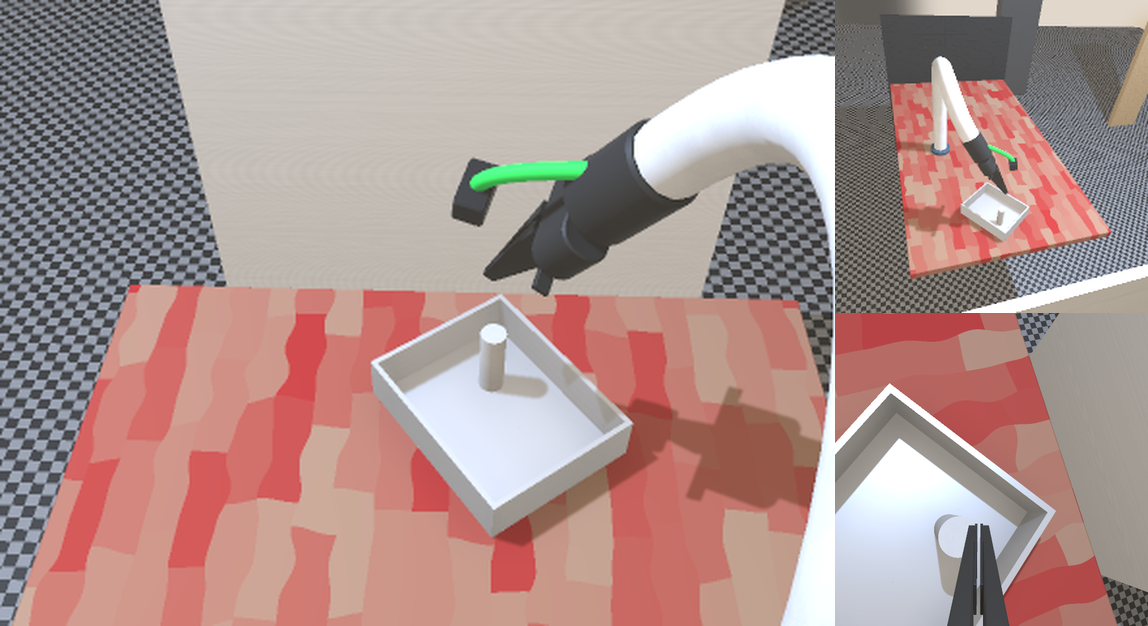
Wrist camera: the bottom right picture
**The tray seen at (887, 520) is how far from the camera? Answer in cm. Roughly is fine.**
~24 cm

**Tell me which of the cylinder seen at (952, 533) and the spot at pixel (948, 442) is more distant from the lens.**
the spot at pixel (948, 442)

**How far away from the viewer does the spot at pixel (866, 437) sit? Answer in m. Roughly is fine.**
~0.23 m

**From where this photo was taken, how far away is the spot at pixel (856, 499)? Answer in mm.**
~233 mm

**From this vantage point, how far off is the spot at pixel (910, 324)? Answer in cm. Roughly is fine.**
~27 cm

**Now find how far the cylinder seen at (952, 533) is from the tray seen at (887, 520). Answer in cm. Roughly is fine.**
~9 cm

